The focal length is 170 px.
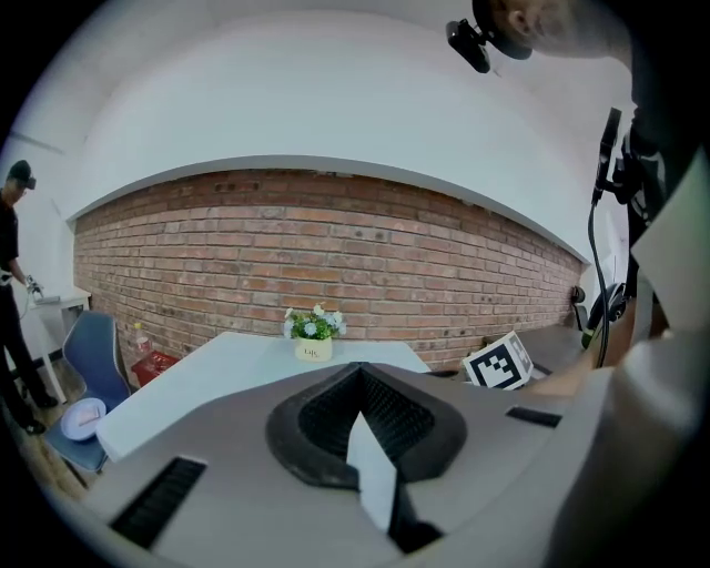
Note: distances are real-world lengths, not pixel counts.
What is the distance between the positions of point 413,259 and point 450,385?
656 millimetres

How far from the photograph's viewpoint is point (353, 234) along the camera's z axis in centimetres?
64.0

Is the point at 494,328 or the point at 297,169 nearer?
the point at 297,169

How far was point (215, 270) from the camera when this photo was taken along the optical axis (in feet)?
1.92

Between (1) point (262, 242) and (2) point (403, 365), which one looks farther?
(1) point (262, 242)

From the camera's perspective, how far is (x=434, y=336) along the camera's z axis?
0.72 meters

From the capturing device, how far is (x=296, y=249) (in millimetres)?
621

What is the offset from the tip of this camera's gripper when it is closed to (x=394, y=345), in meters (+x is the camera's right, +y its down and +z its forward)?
(0.161, 0.213, 0.555)

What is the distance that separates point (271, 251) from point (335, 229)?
26.7 centimetres

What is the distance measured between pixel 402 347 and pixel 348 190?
67.6cm

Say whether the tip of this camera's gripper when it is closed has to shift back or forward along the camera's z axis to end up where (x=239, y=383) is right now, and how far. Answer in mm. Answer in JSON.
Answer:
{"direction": "forward", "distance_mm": 231}

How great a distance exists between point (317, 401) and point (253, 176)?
0.81m

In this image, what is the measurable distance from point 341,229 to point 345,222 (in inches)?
1.26

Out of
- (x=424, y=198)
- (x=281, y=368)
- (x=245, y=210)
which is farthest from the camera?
(x=424, y=198)

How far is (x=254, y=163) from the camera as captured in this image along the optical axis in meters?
0.48

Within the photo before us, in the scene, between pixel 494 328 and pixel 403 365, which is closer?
pixel 403 365

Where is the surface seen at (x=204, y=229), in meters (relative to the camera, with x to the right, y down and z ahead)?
(-0.644, -0.229, 0.562)

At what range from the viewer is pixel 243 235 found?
0.59 meters

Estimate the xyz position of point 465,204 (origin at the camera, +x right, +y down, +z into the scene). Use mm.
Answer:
(540, -376, 683)

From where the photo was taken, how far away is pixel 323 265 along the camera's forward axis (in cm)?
63.9

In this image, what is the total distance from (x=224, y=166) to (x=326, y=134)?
1.359ft

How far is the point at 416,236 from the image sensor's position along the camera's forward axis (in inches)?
26.39

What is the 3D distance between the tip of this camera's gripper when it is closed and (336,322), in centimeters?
39.4

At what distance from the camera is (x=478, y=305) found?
74.4cm

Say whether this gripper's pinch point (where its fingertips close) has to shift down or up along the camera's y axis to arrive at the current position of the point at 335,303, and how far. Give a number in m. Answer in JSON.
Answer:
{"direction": "down", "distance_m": 0.032}

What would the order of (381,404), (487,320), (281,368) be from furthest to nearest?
(487,320), (281,368), (381,404)

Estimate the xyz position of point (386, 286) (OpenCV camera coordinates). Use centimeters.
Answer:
(13.3, 1.9, 67.5)
